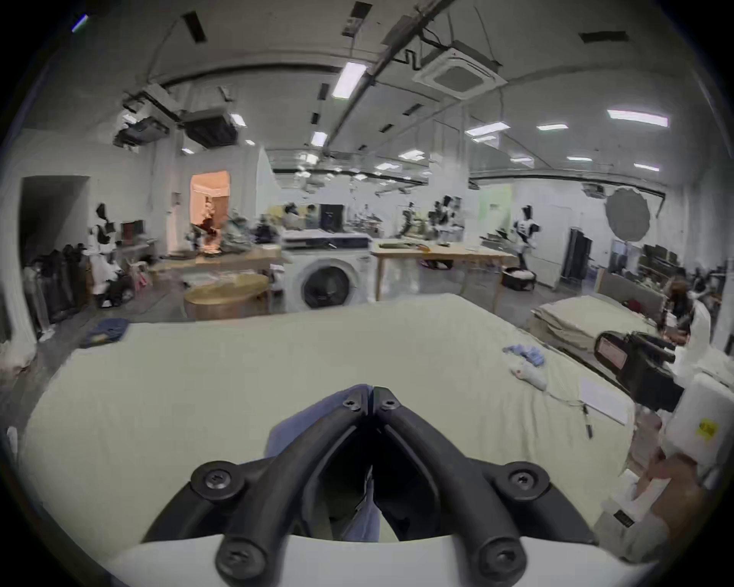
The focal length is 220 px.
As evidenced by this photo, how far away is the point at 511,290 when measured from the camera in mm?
3304

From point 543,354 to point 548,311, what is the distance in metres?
0.993

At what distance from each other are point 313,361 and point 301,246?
87.9 cm

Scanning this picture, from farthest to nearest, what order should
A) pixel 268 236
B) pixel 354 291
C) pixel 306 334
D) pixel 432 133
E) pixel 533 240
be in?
1. pixel 432 133
2. pixel 533 240
3. pixel 268 236
4. pixel 354 291
5. pixel 306 334

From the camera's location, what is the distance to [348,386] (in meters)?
0.523

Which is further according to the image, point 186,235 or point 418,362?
point 186,235

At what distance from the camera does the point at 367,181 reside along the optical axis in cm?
755.6

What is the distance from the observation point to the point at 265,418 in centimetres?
39.5

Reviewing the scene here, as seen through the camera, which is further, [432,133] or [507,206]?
[432,133]

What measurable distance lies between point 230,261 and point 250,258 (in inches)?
5.36

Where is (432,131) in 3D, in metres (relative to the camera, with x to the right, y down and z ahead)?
(2.195, -5.529, 5.868)

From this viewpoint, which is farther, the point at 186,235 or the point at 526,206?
the point at 526,206

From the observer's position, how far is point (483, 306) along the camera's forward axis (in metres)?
2.543

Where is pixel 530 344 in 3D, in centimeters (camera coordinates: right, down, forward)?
(66.1, 20.3, 70.9)

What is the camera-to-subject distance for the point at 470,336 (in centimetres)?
77.4

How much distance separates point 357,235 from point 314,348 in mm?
943

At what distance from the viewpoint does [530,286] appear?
334.2cm

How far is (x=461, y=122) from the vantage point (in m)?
5.166

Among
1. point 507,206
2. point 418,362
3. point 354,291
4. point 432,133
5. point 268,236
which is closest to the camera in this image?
point 418,362

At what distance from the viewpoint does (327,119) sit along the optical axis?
6658 millimetres

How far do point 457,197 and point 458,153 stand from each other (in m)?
1.499

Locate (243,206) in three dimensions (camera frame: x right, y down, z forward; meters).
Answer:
(-3.336, -2.371, 4.963)

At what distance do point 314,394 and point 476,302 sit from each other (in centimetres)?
269.6
